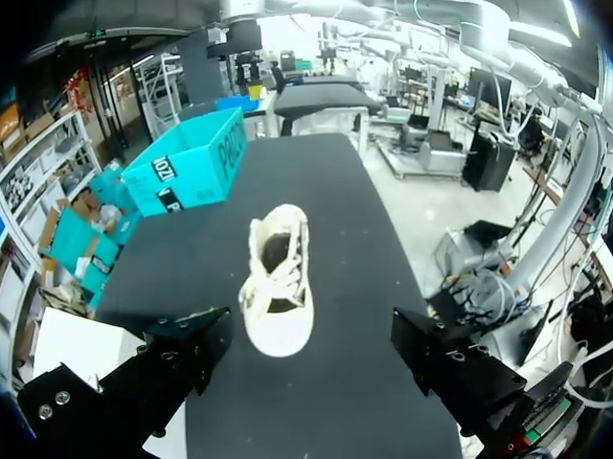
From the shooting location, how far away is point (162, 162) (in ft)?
1.387

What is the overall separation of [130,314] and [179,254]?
0.170 metres

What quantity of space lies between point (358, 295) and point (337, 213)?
0.642 ft

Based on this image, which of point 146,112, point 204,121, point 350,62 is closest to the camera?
point 204,121

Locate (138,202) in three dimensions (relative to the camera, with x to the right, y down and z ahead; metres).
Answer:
(-0.463, -0.078, 0.479)

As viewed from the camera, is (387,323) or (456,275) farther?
(456,275)

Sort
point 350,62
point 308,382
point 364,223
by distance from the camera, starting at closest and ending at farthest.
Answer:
point 308,382 < point 364,223 < point 350,62

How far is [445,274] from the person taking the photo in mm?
966

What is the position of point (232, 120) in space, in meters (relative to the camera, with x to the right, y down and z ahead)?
(-0.230, -0.340, 0.604)

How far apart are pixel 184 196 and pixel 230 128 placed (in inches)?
9.91

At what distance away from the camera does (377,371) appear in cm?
24.1

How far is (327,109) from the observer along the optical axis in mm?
1265

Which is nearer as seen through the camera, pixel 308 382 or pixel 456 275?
pixel 308 382

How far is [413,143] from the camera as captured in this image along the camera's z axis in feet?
6.934

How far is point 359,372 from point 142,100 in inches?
172.85

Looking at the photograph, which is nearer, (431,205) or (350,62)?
(431,205)

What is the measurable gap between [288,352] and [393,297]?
0.600 ft

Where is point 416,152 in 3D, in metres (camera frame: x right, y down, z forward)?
(1.187, -0.845, 2.080)

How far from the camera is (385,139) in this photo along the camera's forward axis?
2.424 metres

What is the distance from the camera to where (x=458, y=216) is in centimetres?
150.3

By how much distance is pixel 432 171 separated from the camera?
181.8cm

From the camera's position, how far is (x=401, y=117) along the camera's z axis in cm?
273.3

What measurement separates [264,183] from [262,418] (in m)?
0.523
